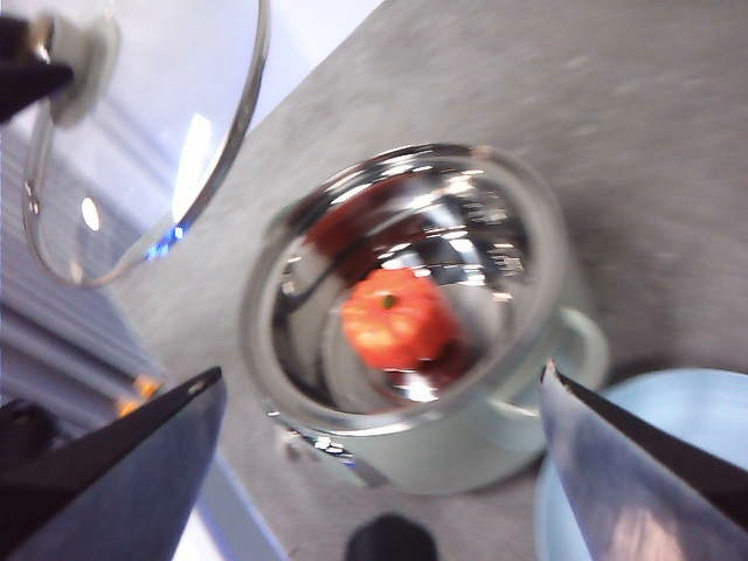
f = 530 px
1. The shiny steel pot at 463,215, relative to the gripper: left side or right side?
(A) left (B) right
B
2. The gripper must shift which way to line up with the plate at 697,403, left or right?
(A) right (B) left
A
3. depth of the plate at 697,403
(A) 754 mm (B) 344 mm
B
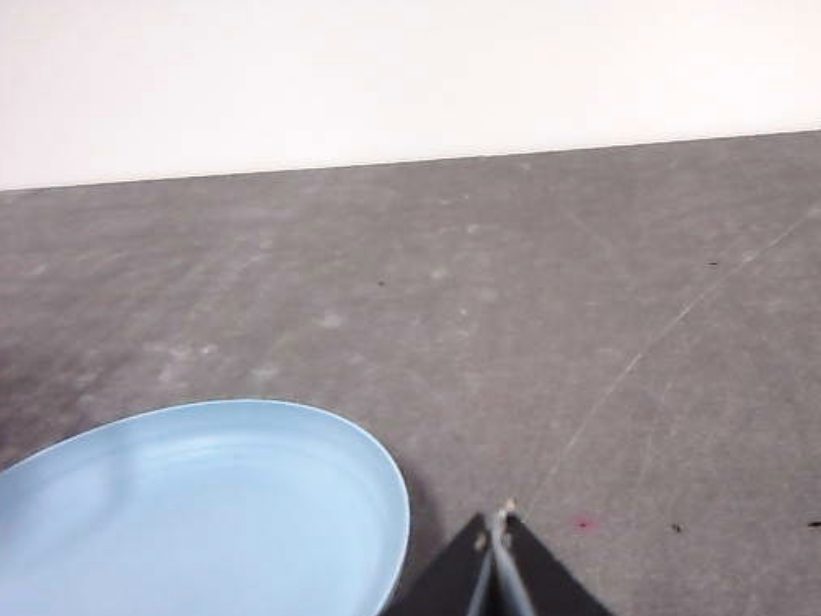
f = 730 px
4. The blue plate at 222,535, relative to the gripper: left side or right side?
(A) right (B) left
B
5. depth of the blue plate
(A) 309 mm (B) 204 mm (C) 89 mm (D) 135 mm
A
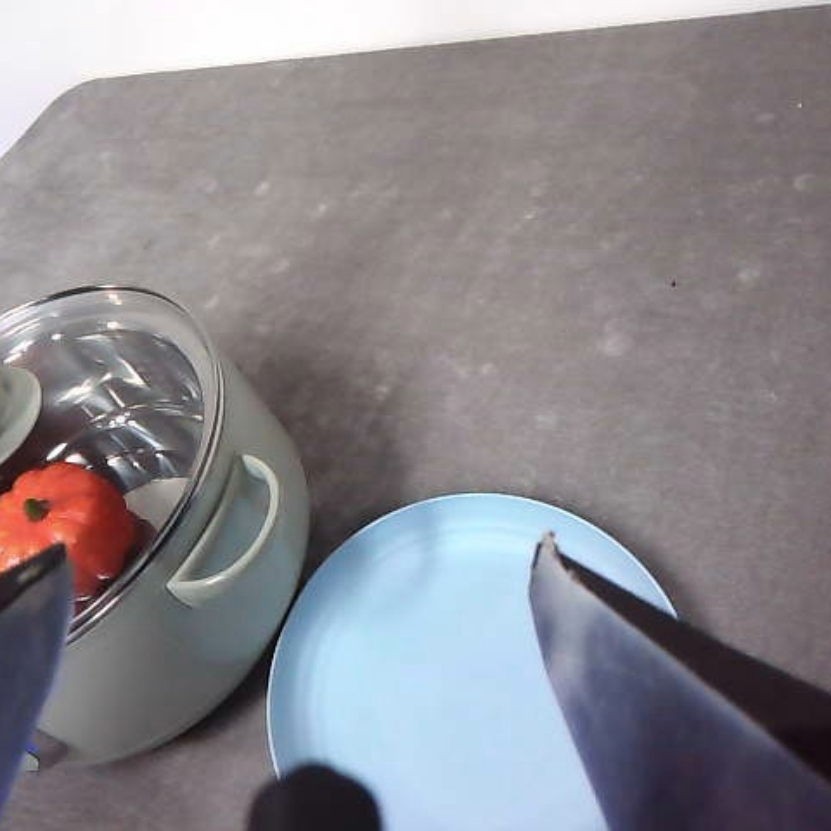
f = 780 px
6. The pumpkin, relative to the gripper: left side or right side?
(A) left (B) right
A
7. depth of the blue plate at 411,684
(A) 762 mm (B) 205 mm (C) 107 mm (D) 396 mm
D
